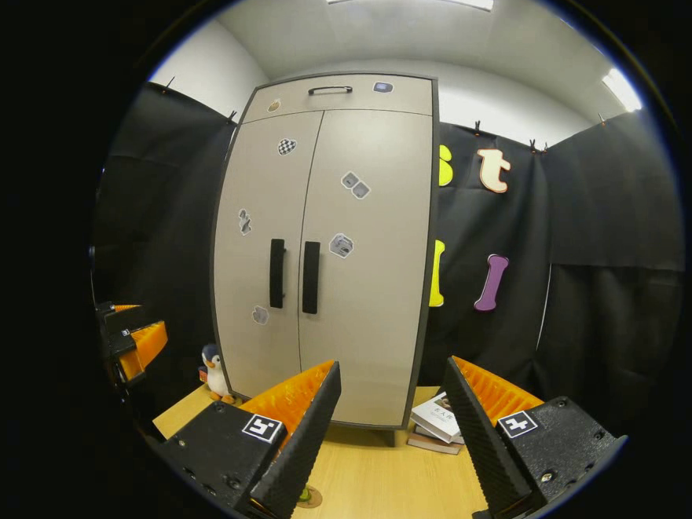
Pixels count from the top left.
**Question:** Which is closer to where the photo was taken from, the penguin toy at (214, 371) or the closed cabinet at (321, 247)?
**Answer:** closed cabinet

